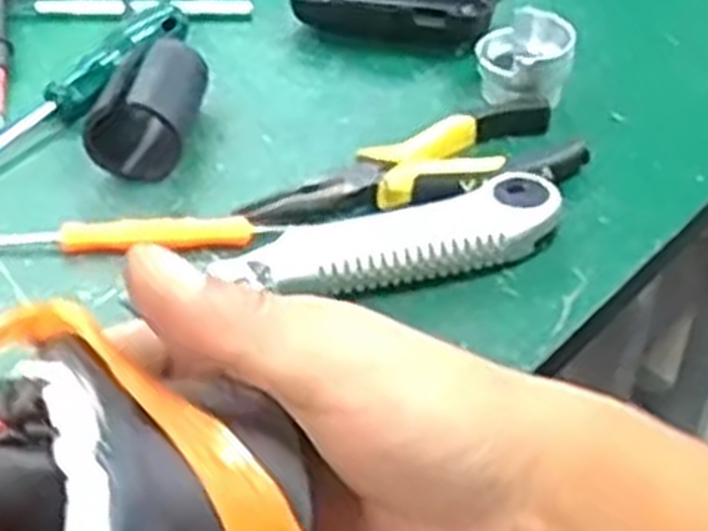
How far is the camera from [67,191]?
0.505 meters

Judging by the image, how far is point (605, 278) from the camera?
0.453m

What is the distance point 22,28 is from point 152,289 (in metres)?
0.412

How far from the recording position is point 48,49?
1.937 ft

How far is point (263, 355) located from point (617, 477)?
0.107m

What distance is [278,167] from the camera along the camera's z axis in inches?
20.14

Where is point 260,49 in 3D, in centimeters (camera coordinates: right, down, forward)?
(-4.9, -11.5, 58.9)

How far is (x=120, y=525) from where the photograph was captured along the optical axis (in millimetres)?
225

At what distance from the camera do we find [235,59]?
581 mm

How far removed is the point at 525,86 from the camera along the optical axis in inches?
20.63

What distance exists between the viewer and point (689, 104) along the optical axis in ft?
1.820

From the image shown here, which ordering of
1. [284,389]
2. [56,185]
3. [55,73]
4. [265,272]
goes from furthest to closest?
[55,73]
[56,185]
[265,272]
[284,389]

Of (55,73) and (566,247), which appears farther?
(55,73)

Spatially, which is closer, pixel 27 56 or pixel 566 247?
pixel 566 247

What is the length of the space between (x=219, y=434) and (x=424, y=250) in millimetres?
205

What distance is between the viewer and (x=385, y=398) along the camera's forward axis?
252mm

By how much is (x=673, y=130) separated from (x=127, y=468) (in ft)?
1.248

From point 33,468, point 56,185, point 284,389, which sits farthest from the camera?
point 56,185

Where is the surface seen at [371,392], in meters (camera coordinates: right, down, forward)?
(0.004, 0.029, 0.252)

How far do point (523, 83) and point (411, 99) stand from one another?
0.058m

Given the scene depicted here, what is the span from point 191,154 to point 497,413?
0.934 feet

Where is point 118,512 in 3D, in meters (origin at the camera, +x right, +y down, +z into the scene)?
(-0.047, 0.050, 0.225)

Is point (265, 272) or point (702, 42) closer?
point (265, 272)
